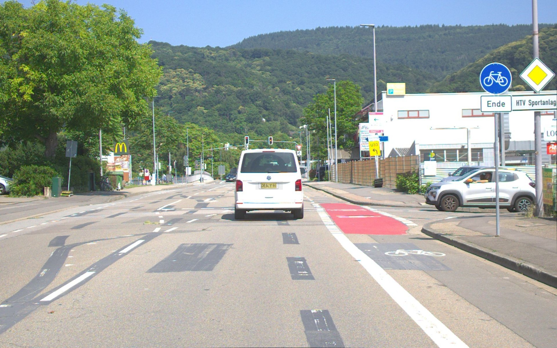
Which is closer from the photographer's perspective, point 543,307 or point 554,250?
point 543,307

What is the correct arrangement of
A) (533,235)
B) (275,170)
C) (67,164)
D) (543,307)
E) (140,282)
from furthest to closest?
(67,164)
(275,170)
(533,235)
(140,282)
(543,307)

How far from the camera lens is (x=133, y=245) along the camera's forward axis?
64.4ft

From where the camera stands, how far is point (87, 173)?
5978 centimetres

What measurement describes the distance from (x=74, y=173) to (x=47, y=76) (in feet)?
18.9

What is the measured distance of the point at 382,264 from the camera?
15.5 metres

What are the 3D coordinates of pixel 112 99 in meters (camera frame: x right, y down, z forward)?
(-8.88, -3.79, 53.78)

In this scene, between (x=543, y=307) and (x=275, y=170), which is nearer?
(x=543, y=307)

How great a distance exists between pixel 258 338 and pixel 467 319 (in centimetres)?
236

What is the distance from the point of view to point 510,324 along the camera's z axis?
988 cm

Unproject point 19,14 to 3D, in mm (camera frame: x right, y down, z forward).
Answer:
(-14403, -8670, 55727)

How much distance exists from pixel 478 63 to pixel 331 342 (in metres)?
11.1

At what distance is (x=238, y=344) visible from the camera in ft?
28.2

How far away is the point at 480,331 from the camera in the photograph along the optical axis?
363 inches

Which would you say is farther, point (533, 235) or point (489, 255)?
point (533, 235)

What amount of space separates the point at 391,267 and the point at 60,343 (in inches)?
288

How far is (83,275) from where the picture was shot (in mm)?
14234

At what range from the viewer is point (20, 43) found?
55.8 metres

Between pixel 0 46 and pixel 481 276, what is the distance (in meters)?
46.1

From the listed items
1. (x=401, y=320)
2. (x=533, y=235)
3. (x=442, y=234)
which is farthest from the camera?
(x=442, y=234)

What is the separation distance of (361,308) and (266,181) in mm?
15531

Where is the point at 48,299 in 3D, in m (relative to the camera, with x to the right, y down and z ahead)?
(-2.68, 1.50, 11.65)

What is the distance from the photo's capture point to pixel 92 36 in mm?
54558
